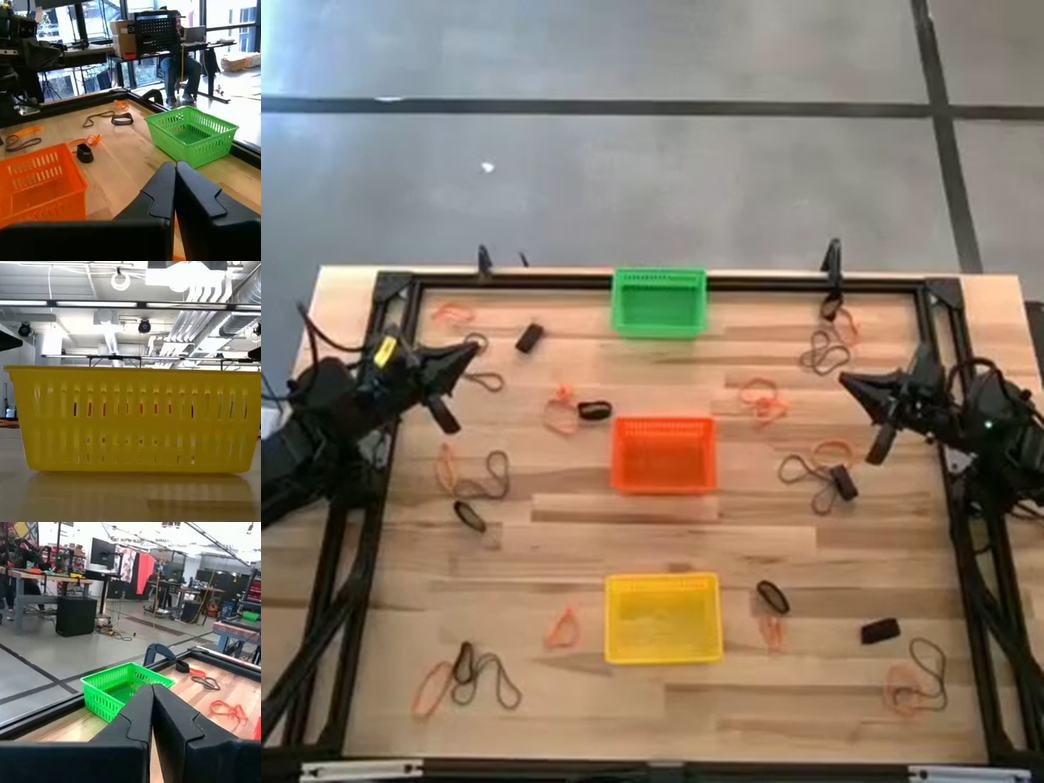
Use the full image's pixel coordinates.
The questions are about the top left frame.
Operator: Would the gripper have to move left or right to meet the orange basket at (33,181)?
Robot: Left
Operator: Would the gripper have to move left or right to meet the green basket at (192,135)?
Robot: Right
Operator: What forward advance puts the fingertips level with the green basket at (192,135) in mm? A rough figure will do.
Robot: 367 mm
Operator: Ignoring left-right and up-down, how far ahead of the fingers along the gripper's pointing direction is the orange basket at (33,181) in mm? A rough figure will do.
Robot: 232 mm
